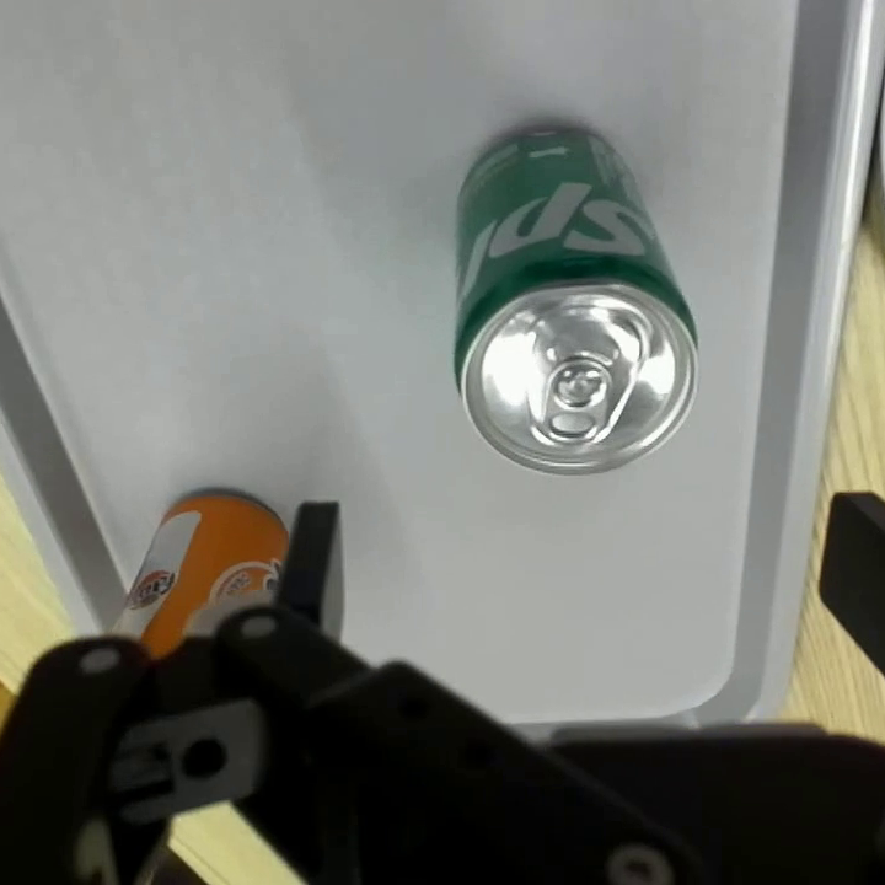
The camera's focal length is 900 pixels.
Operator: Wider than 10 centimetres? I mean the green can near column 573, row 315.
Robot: No
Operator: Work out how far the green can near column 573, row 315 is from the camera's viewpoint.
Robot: 19.5 centimetres
